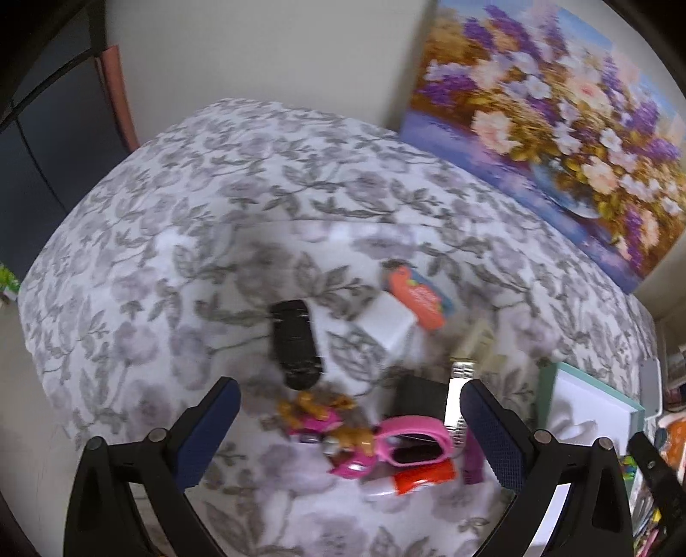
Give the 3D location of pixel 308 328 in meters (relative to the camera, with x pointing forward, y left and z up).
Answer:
(0.212, 0.031, -0.023)

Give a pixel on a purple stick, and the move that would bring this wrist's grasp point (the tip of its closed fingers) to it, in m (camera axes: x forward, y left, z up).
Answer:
(472, 459), offset (0.054, -0.111, -0.106)

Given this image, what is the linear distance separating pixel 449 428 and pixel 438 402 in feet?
0.08

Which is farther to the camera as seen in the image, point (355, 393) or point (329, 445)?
point (355, 393)

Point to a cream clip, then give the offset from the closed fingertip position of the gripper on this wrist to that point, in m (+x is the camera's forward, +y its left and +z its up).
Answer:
[476, 343], offset (0.084, -0.116, -0.003)

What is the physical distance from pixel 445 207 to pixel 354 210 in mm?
131

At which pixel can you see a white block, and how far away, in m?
[388, 319], 0.220 m

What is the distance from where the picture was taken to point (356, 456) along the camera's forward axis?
0.509 ft

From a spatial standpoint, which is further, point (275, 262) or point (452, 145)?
point (452, 145)

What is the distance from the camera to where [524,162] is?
1.035 ft

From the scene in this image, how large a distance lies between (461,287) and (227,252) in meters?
0.26

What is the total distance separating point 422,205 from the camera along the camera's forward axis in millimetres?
325

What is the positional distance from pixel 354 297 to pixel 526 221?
32.6 cm

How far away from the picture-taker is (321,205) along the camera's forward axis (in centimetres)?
30.8

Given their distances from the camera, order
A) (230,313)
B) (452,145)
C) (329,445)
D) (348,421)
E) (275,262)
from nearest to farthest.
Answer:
1. (329,445)
2. (348,421)
3. (230,313)
4. (275,262)
5. (452,145)

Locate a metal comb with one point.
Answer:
(454, 399)

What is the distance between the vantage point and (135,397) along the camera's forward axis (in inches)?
7.13

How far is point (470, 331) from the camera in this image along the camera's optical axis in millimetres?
225

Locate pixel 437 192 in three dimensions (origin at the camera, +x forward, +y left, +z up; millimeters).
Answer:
(344, -131, 158)

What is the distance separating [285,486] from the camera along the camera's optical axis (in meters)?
0.17

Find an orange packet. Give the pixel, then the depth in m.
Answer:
(418,294), 0.240 m

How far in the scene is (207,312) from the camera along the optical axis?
23.1cm
